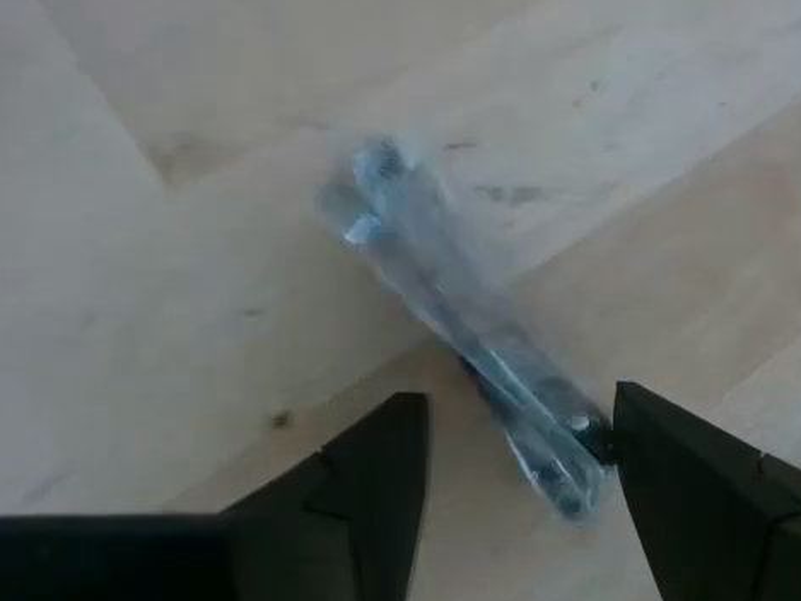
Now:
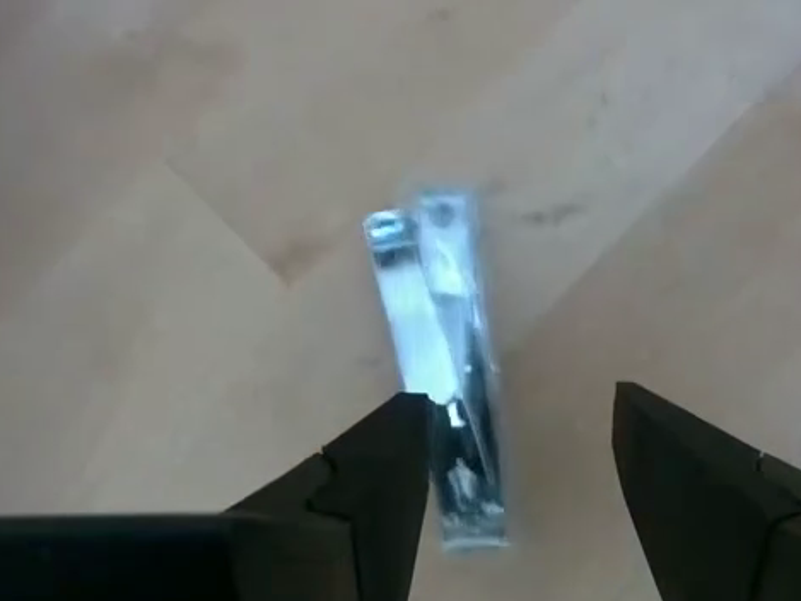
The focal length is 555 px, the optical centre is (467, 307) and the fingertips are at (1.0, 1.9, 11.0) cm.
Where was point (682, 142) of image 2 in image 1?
[666, 153]
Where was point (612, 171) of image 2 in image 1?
[589, 163]
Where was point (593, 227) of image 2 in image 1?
[555, 220]
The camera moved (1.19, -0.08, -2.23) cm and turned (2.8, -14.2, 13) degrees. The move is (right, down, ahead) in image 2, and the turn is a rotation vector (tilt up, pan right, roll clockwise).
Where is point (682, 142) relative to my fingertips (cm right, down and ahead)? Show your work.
Match in image 1: (666, 153)
Lens distortion: small
With the camera's turn undone = (666, 153) rotated by (-2.8, 14.2, -13) degrees = (790, 103)
Disparity in x = 790 - 682 = 108 px
Pixels from centre = 790 - 467 = 323 px
Depth = (focal length * move right - pixels from centre * move ahead) / disparity = (555 * 1.19 - 323 * (-2.23)) / 108 = (660.45 - (-720.29)) / 108 = 1380.74 / 108 = 12.8 cm
Right of the camera = (x - centre x) * depth / focal length = (682 - 467) * 12.8 / 555 = 5.0 cm
Down from the camera = (y - centre y) * depth / focal length = (142 - 307) * 12.8 / 555 = -3.8 cm
Offset = (right, down, depth) - fingertips = (5.0, -3.8, 12.8) - (1.0, 1.9, 11.0) = (4.0, -5.7, 1.8) cm
Would closing now pinch that exact spot? no
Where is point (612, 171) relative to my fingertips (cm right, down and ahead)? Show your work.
Match in image 1: (589, 163)
Lens distortion: small
With the camera's turn undone = (589, 163) rotated by (-2.8, 14.2, -13) degrees = (704, 139)
Disparity in x = 704 - 612 = 92 px
Pixels from centre = 704 - 467 = 237 px
Depth = (focal length * move right - pixels from centre * move ahead) / disparity = (555 * 1.19 - 237 * (-2.23)) / 92 = (660.45 - (-528.51)) / 92 = 1188.96 / 92 = 12.9 cm
Right of the camera = (x - centre x) * depth / focal length = (612 - 467) * 12.9 / 555 = 3.4 cm
Down from the camera = (y - centre y) * depth / focal length = (171 - 307) * 12.9 / 555 = -3.2 cm
Offset = (right, down, depth) - fingertips = (3.4, -3.2, 12.9) - (1.0, 1.9, 11.0) = (2.4, -5.1, 1.9) cm
Would closing now pinch that exact spot? no
